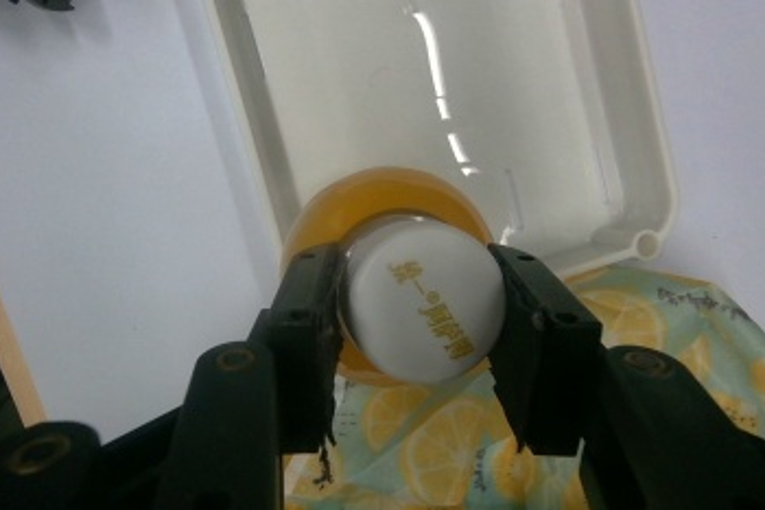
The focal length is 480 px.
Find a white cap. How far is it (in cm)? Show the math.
Pixel: (425, 303)
Edges: (422, 219), (422, 381)
Span in pixels = 381 - 219 = 162 px
True span ≈ 3.1 cm
Depth = focal length · true span / span in pixels = 480 · 3.1 / 162 = 9.2 cm
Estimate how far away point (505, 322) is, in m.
0.093
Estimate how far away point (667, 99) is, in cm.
28.0
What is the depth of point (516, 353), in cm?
8.7
